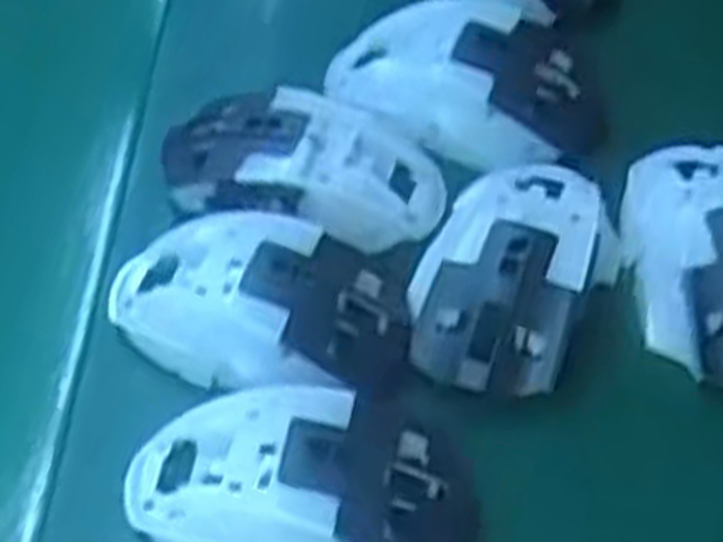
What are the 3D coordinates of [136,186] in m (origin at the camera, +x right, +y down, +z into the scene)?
(-0.099, -0.037, 0.546)

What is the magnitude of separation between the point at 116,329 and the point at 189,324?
0.035m

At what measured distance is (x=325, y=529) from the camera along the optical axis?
39.8 cm

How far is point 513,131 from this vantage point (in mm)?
524

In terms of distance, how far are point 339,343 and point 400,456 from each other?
0.167 feet

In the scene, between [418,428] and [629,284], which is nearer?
[418,428]

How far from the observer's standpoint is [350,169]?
0.504 m

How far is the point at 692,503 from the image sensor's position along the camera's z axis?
44.1 cm

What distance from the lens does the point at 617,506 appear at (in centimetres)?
44.1

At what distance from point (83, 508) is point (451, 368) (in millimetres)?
143

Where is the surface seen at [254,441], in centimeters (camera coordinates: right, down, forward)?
(-3.6, 5.8, 41.9)

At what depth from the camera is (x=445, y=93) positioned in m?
0.526

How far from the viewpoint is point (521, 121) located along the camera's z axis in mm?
525

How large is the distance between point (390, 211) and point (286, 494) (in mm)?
143

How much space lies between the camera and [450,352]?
0.453 metres

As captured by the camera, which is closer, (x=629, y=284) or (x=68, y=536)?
(x=68, y=536)

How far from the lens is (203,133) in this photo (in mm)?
528

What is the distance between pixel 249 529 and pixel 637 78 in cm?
35.2

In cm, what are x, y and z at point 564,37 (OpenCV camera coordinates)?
(9.3, -10.8, 58.8)

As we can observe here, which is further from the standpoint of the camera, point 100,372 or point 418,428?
point 100,372

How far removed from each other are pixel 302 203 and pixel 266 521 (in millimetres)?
147
